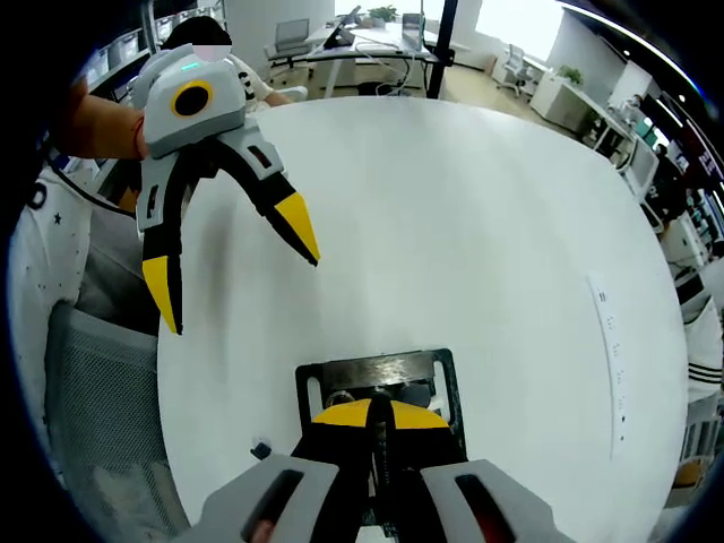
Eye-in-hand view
1. Distance from the spot at pixel x=473, y=278 to the spot at pixel x=457, y=291?
A: 2.5 cm B: 4.9 cm
A: 2.5 cm
2. From this vantage point, how far off is the spot at pixel x=545, y=419?
A: 10.7 cm B: 6.5 cm C: 17.6 cm
C: 17.6 cm
3. Is the distance from the camera to the spot at pixel x=194, y=422 greater than the distance to the spot at pixel x=234, y=110?
A: No B: Yes
B: Yes
4. Please report the distance between the lens and the spot at pixel x=353, y=322.
A: 50.8 cm B: 32.9 cm C: 21.3 cm
C: 21.3 cm
5. Work out how far the spot at pixel x=272, y=302 is from the camera's viewpoint.
A: 13.7 cm B: 21.7 cm
B: 21.7 cm
6. Can you tell how far the spot at pixel x=473, y=278 is from the camera?
A: 2.7 cm B: 5.6 cm C: 11.5 cm D: 23.6 cm
D: 23.6 cm
7. Tell me how far into the scene the spot at pixel x=457, y=291 sits, measured from the camera.
A: 6.7 cm B: 10.1 cm C: 15.2 cm D: 22.9 cm
D: 22.9 cm
